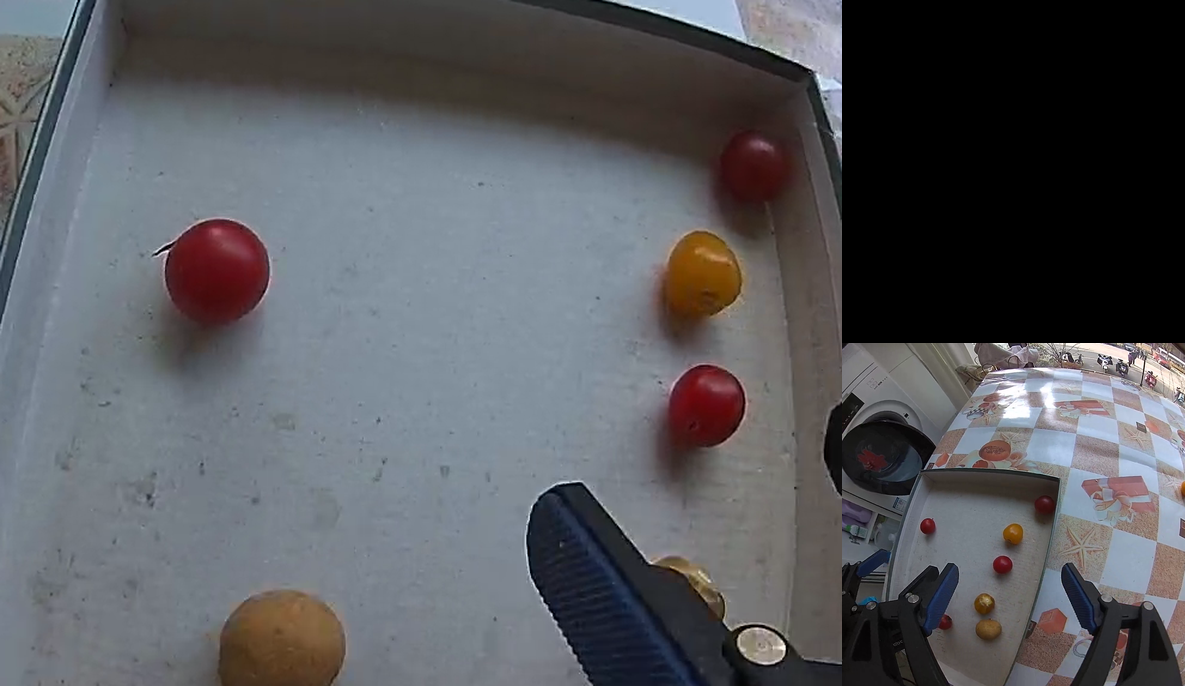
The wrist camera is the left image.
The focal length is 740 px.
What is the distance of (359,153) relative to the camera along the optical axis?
0.186 meters

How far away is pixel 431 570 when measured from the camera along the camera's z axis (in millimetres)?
160

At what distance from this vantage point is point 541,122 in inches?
7.93

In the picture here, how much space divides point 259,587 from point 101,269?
83mm

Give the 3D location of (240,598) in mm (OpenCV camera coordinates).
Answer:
(-36, 55, 149)

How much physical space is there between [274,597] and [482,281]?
90 millimetres

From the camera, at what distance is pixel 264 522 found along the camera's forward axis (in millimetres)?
154

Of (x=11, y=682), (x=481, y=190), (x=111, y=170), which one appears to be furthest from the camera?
(x=481, y=190)

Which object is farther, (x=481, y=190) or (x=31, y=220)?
(x=481, y=190)

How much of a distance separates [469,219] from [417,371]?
0.138 feet

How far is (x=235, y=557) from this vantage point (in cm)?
15.1

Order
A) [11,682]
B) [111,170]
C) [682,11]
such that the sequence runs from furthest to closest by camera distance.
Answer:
[682,11], [111,170], [11,682]

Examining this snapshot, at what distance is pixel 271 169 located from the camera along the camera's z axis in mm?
179

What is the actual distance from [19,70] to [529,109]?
0.147 m

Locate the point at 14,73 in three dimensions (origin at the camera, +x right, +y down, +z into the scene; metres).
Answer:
(-0.113, -0.076, 0.175)

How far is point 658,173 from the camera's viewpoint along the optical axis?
0.207 metres

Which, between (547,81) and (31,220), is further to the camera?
(547,81)

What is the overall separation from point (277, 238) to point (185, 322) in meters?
0.030

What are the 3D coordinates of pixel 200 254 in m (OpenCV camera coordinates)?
(-0.046, -0.018, 0.148)

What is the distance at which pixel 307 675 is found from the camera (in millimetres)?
129

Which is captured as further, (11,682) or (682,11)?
(682,11)

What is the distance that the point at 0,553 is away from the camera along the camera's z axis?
0.138 metres

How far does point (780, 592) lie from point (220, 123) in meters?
0.199
